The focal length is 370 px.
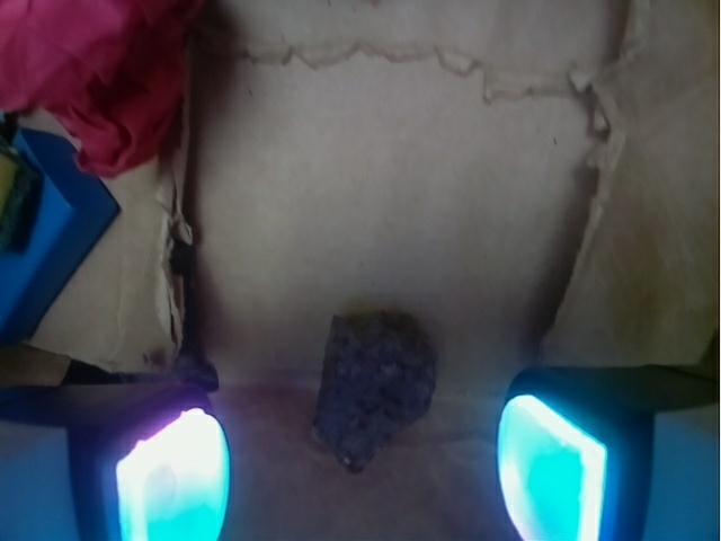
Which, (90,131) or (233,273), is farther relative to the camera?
(233,273)

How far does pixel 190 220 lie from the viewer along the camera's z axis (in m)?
0.111

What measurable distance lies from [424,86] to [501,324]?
0.230 feet

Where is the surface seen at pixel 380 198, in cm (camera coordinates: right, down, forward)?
(1.0, -2.1, 10.3)

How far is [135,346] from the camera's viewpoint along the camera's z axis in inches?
4.38

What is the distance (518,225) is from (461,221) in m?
0.016

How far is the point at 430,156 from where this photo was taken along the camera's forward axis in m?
0.098

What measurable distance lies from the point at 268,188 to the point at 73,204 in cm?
5.1

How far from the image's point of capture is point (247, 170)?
0.105m

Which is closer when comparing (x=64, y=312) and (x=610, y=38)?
(x=610, y=38)

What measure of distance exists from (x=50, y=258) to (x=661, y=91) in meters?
0.167

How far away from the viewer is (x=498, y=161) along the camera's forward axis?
97 mm

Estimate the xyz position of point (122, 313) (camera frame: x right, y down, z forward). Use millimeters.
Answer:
(-69, 12, 113)

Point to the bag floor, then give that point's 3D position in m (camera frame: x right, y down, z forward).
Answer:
[428, 203], at (0.024, -0.020, 0.102)

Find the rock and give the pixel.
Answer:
(374,384)

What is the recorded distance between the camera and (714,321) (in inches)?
3.83

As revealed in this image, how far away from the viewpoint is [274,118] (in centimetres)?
10.0

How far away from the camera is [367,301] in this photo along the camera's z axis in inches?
4.43

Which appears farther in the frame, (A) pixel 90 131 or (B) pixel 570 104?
(B) pixel 570 104
